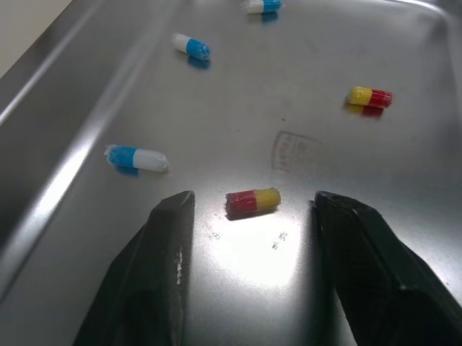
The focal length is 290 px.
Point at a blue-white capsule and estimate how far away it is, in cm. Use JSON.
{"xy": [198, 50], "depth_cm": 13.7}
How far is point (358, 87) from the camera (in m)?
0.127
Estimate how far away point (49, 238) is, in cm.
9.7
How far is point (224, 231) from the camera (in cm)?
10.1
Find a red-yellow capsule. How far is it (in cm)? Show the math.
Position in the image: (249, 201)
Edges: (227, 203), (280, 198)
Size in the image = √((280 - 227)² + (203 - 198)²) = 53 px
True size ≈ 1.9 cm
Depth = focal length × true size / size in the image = 290 × 1.9 / 53 = 10.4 cm
